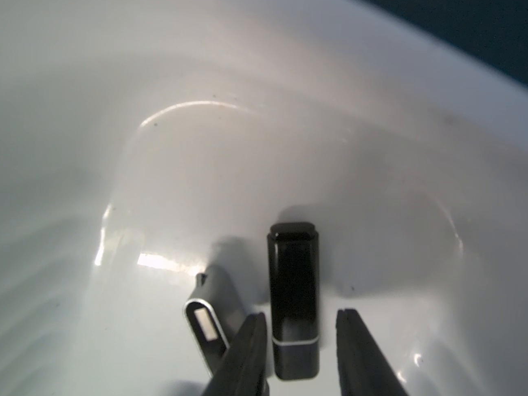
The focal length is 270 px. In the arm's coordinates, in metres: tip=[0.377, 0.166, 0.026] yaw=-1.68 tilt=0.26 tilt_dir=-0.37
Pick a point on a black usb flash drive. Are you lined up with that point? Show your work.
Black usb flash drive: pixel (294, 284)
Going straight down, the gripper lands at: (296, 336)
Offset right in the image ≈ -0.001 m
Offset up in the image ≈ 0.021 m
Image right, in the arm's axes = (cos(yaw), sin(yaw)) = (cos(-1.68), sin(-1.68)) = (-0.109, -0.994)
Image up, in the arm's axes = (-sin(yaw), cos(yaw)) = (0.994, -0.109)
Move = offset right × image right + offset up × image up = -0.001 × (-0.109, -0.994) + 0.021 × (0.994, -0.109) = (0.021, -0.001) m
Goal = tip + move = (0.377, 0.166) + (0.021, -0.001) = (0.398, 0.165) m
Length of the move = √(0.021² + (-0.001)²) = 0.021 m
Lined up (within 0.02 m)? 0.021 ≥ 0.02, so no
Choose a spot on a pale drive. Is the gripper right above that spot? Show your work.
Pale drive: pixel (208, 317)
Going straight down, the gripper lands at: (296, 336)
Offset right in the image ≈ -0.028 m
Offset up in the image ≈ 0.013 m
Image right, in the arm's axes = (cos(yaw), sin(yaw)) = (cos(-1.68), sin(-1.68)) = (-0.109, -0.994)
Image up, in the arm's axes = (-sin(yaw), cos(yaw)) = (0.994, -0.109)
Move = offset right × image right + offset up × image up = -0.028 × (-0.109, -0.994) + 0.013 × (0.994, -0.109) = (0.016, 0.026) m
Goal = tip + move = (0.377, 0.166) + (0.016, 0.026) = (0.393, 0.192) m
Length of the move = √(0.016² + 0.026²) = 0.031 m
Lined up (within 0.02 m)? 0.031 ≥ 0.02, so no
